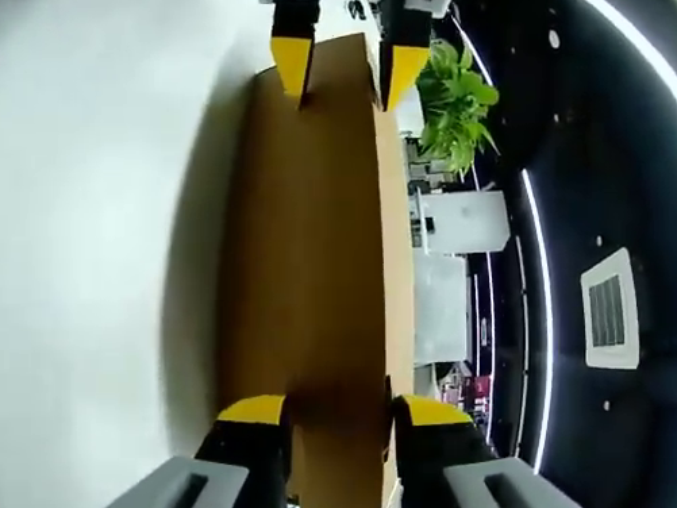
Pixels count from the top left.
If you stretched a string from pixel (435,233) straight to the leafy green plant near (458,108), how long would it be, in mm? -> 4989
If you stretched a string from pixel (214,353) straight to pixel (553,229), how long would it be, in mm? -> 4128
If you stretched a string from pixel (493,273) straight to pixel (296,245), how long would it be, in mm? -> 5756
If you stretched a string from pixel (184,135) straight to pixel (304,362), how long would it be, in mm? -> 134
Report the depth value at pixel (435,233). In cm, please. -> 533.1
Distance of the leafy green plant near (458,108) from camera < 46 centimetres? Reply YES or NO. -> NO
